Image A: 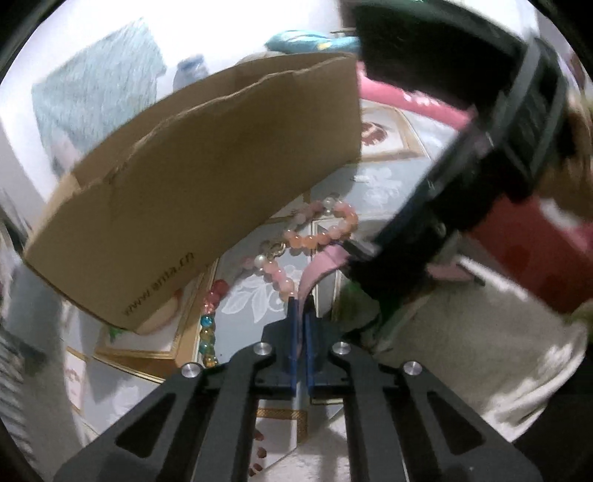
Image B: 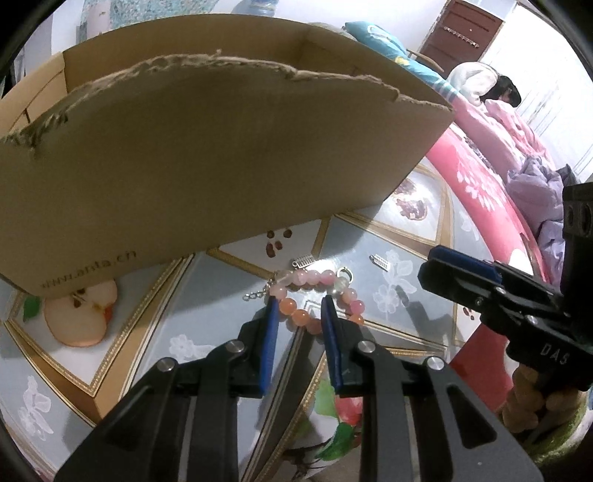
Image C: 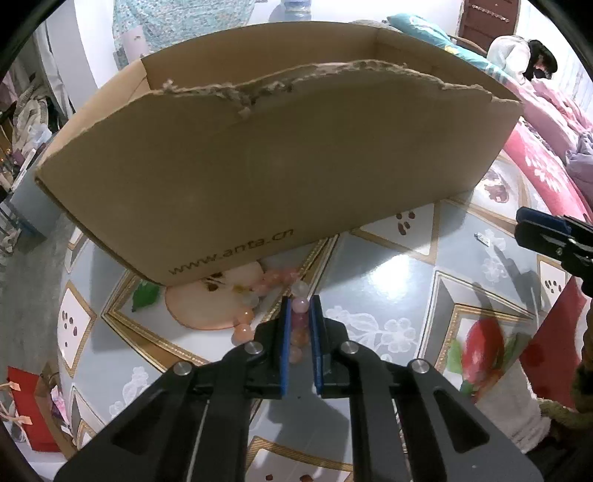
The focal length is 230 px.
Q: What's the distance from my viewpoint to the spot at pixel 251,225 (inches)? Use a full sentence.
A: The camera is separated from the spot at pixel 251,225 by 4.3in.
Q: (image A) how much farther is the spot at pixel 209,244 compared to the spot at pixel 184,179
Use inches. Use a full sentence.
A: The difference in camera distance, the spot at pixel 209,244 minus the spot at pixel 184,179, is 1.7in.
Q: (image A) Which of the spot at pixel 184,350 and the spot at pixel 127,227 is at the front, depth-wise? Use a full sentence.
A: Checking the spot at pixel 184,350 against the spot at pixel 127,227, the one with less depth is the spot at pixel 127,227.
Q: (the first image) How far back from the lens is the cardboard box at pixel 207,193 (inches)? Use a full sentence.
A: The distance between the camera and the cardboard box at pixel 207,193 comes out to 5.6in.
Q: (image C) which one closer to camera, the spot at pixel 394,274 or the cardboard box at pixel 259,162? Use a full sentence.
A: Of the cardboard box at pixel 259,162 and the spot at pixel 394,274, the one nearer the lens is the cardboard box at pixel 259,162.
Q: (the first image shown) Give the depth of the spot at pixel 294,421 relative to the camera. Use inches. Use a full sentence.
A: Judging by eye, the spot at pixel 294,421 is 4.1in from the camera.
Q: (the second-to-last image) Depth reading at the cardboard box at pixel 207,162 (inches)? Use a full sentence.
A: The distance between the camera and the cardboard box at pixel 207,162 comes out to 3.0in.
